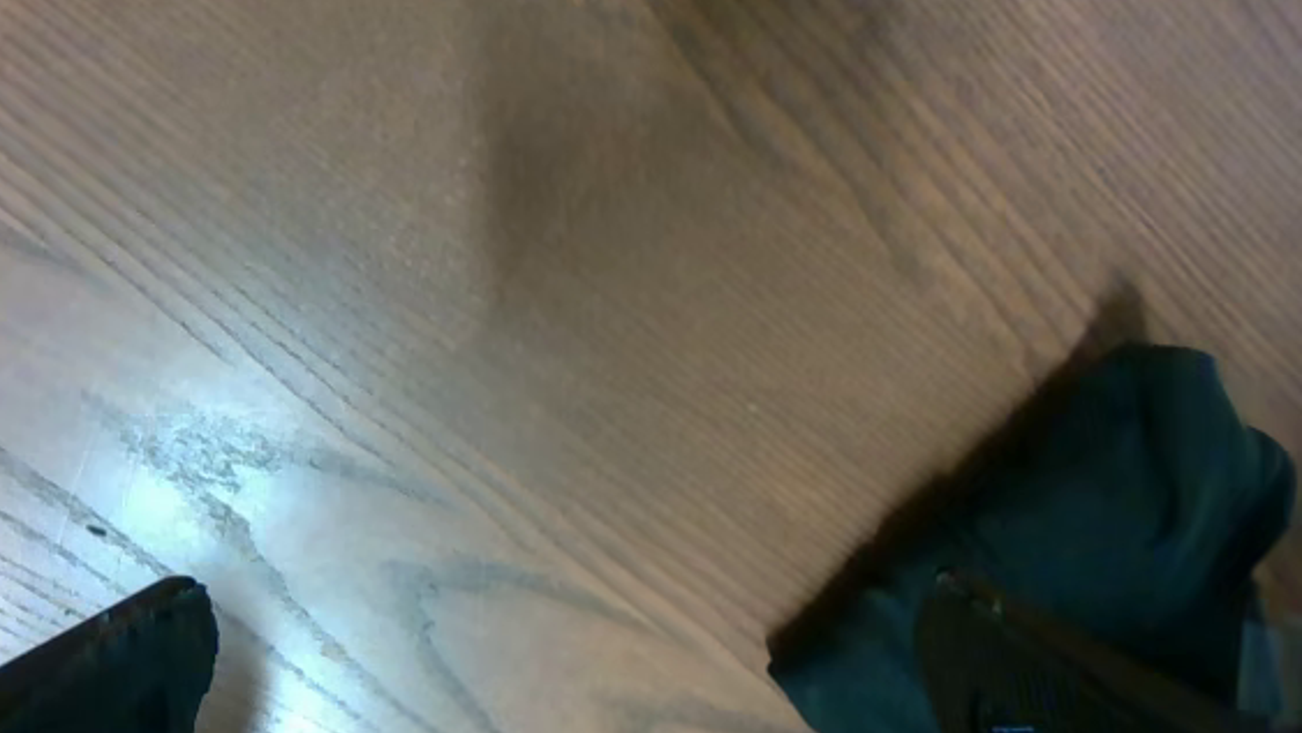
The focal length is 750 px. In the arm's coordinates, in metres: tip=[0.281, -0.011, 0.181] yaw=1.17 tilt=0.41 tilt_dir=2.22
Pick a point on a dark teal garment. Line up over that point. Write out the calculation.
Dark teal garment: pixel (1118, 537)
Going straight down, the gripper lands at: (453, 387)
Error right in the image ≈ 0.276 m
Error up in the image ≈ -0.065 m
Image right, in the arm's axes = (cos(yaw), sin(yaw)) = (cos(1.17), sin(1.17)) = (0.390, 0.921)
Image up, in the arm's axes = (-sin(yaw), cos(yaw)) = (-0.921, 0.390)
Move = error right · image right + error up · image up = 0.276 · (0.390, 0.921) + (-0.065) · (-0.921, 0.390) = (0.168, 0.229) m
Goal = tip + move = (0.281, -0.011) + (0.168, 0.229) = (0.449, 0.218) m
Distance to move = √(0.168² + 0.229²) = 0.284 m
Lined up already (within 0.02 m)? 0.284 ≥ 0.02, so no
